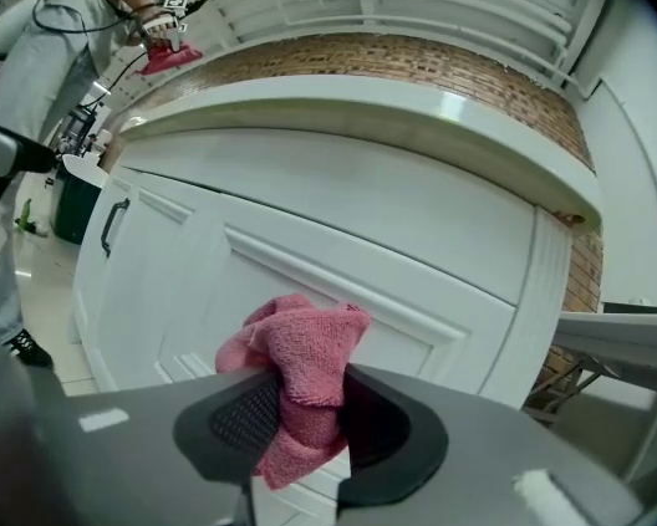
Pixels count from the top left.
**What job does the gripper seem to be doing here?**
It seems to be wiping down the front of a white cabinet.

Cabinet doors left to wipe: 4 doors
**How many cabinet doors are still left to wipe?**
4 doors

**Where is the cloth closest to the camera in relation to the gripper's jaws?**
It is held between the two black jaws.

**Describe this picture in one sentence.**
A gripper holds a pink cloth in front of a white cabinet with a pale countertop, while a person in jeans stands off to the left.

**ok so the pink cloth at x=300, y=366 and the white drawer panel at x=410, y=291, which one is further away from the camera in this shot**
the white drawer panel

